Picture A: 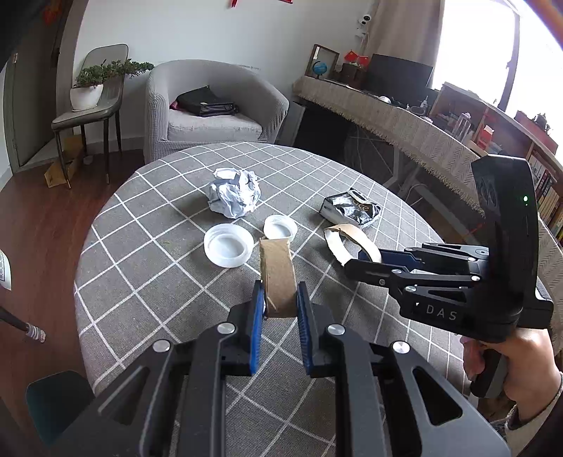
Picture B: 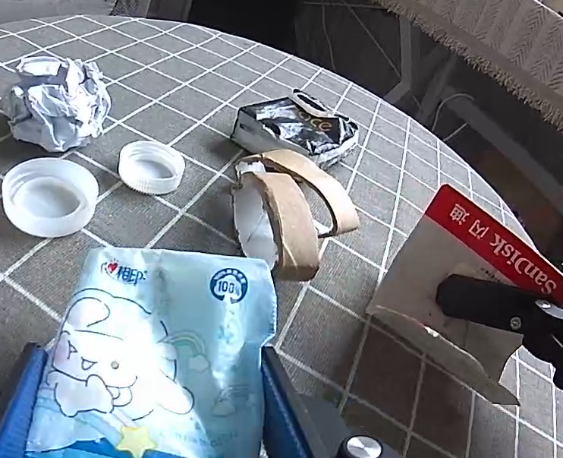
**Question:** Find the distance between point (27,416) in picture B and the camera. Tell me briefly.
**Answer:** Estimated at 0.083 meters.

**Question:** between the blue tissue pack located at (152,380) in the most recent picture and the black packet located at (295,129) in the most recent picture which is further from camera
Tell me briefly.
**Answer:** The black packet.

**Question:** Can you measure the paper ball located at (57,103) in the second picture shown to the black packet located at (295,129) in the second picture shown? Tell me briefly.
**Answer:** Around 0.132 meters, point to point.

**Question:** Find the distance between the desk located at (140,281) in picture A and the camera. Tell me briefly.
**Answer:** Approximately 0.129 meters.

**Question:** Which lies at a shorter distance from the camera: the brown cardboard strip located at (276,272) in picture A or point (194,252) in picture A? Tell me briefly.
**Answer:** I'd say the brown cardboard strip located at (276,272) in picture A.

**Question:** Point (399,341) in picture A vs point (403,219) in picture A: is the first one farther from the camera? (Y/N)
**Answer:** N

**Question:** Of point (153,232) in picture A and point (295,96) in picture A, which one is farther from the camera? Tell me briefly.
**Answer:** Point (295,96) in picture A sits farther back.

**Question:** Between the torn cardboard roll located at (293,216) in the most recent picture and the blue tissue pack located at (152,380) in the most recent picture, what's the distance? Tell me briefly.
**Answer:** Roughly 0.093 meters in a straight line.

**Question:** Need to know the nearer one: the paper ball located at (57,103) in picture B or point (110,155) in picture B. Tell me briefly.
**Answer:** The paper ball located at (57,103) in picture B, I think.

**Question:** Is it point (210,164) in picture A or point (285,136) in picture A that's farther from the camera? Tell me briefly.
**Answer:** Point (285,136) in picture A sits farther back.

